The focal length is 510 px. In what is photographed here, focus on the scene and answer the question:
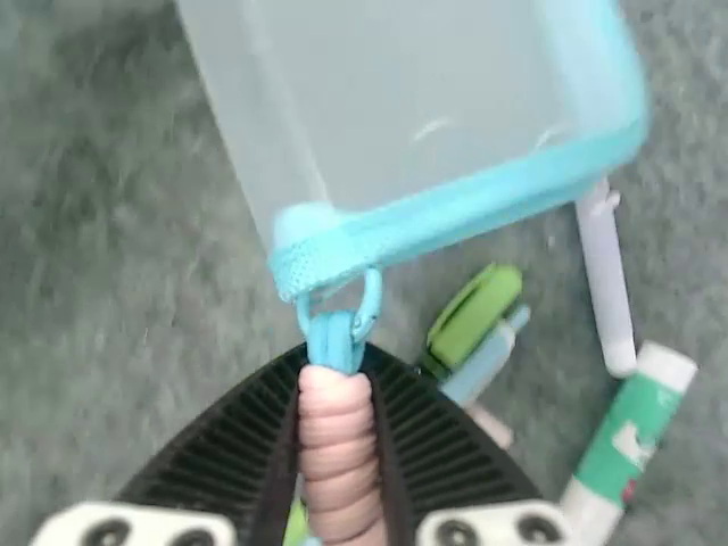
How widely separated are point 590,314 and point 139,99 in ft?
0.598

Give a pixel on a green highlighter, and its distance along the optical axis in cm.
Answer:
(472,308), 18.6 cm

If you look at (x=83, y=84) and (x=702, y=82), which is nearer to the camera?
(x=83, y=84)

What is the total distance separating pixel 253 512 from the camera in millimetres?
79

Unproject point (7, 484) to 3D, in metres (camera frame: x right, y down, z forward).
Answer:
(-0.132, 0.076, 0.183)

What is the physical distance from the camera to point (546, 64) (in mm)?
176

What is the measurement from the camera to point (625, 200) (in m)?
0.198

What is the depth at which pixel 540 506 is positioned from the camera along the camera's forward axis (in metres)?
0.079

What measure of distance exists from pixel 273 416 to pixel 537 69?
0.474 ft

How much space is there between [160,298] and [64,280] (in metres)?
0.033

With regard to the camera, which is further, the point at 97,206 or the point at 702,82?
the point at 702,82

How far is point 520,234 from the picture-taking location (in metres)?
0.194

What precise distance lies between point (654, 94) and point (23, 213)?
0.231 m

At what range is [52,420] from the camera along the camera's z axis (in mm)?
183

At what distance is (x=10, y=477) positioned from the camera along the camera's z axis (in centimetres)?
18.3

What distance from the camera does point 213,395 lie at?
188 millimetres

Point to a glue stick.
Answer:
(626,439)

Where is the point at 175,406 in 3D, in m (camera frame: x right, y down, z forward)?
(-0.072, 0.048, 0.187)

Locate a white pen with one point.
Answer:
(603, 286)
